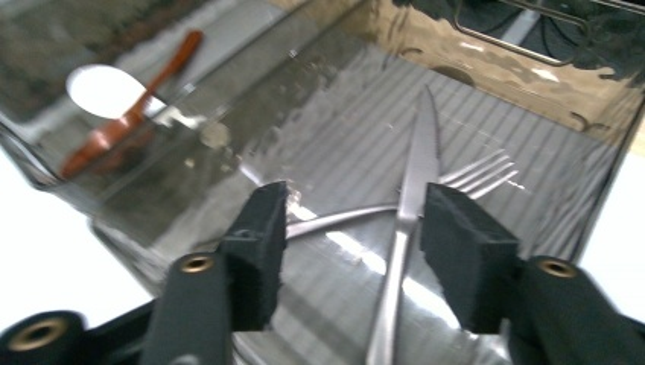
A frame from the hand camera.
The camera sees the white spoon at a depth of 10 inches.
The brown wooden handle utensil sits 9 inches from the camera.
